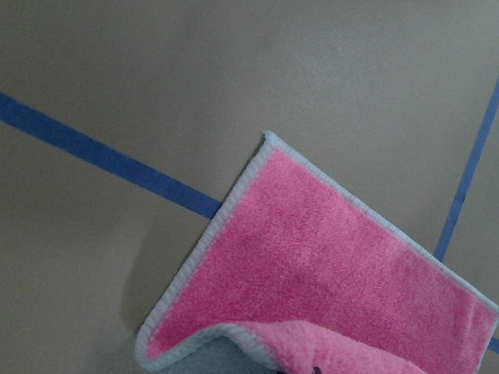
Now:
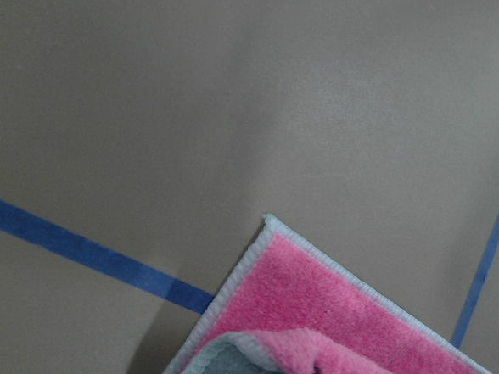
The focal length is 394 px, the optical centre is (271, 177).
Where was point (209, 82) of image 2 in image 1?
[210, 5]
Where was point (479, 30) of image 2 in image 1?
out of view
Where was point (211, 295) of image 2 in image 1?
[219, 202]
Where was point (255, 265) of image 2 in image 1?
[257, 175]
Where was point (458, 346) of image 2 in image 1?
[441, 258]
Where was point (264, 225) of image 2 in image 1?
[264, 139]
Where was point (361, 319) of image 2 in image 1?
[353, 228]
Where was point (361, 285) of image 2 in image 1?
[353, 198]
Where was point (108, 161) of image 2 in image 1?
[122, 74]
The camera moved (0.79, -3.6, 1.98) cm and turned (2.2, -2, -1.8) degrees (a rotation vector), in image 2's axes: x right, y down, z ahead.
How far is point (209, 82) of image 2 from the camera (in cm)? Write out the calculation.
Match in image 1: (210, 5)
Lens distortion: small
With the camera's turn undone = (210, 5) rotated by (-2.2, 2, 1.8) degrees = (230, 22)
Parallax in y = 22 - 82 = -60 px
Pixels from centre = 22 - 177 = -155 px
Depth = (focal length * move down - pixels from centre * move ahead) / parallax = (394 * (-3.6) - (-155) * 1.98) / (-60) = (-1418.4 - (-306.9)) / (-60) = -1111.5 / (-60) = 18.5 cm
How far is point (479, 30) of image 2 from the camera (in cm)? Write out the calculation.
Match in image 1: out of view, so can't triangulate
Depth ≈ 25.0 cm
